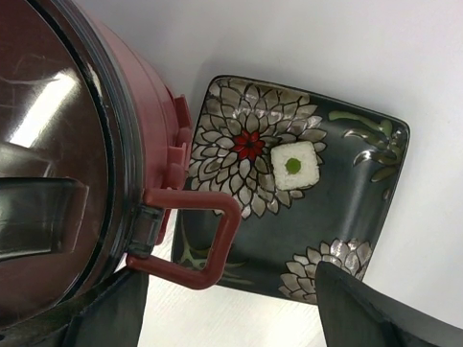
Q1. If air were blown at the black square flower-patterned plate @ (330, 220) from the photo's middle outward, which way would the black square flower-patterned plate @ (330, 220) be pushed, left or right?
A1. Right.

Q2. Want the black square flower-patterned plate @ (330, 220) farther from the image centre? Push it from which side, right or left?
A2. Left.

